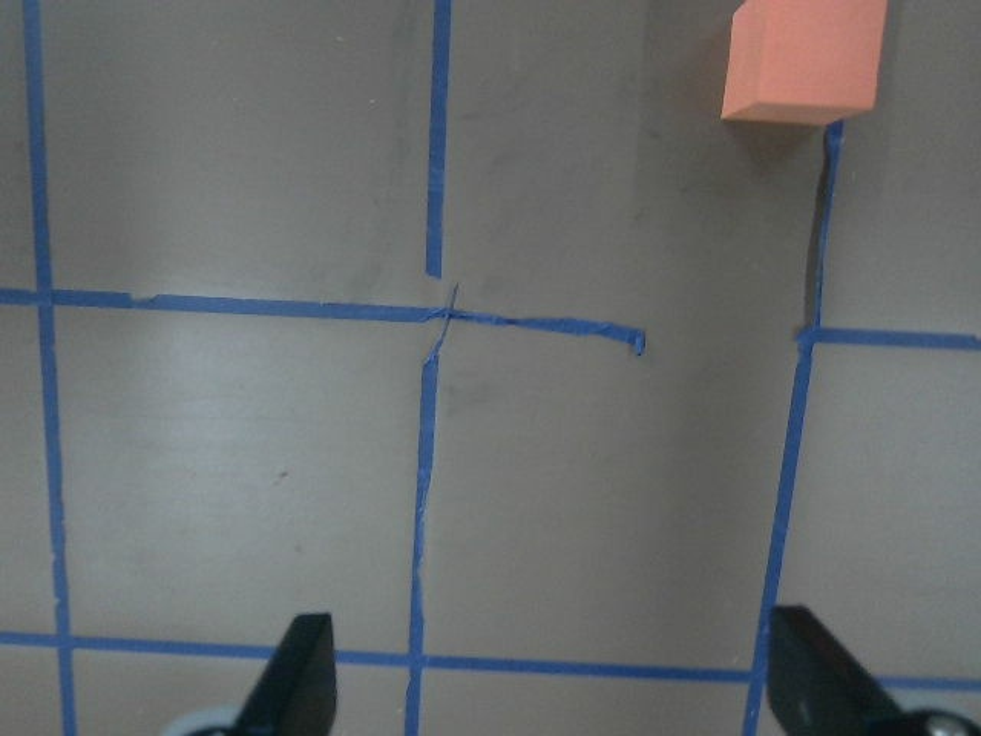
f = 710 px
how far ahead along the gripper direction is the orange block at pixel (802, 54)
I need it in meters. 0.227 meters
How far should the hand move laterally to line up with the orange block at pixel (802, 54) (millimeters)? right: 144 millimeters
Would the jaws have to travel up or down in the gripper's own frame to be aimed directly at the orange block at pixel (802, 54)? up
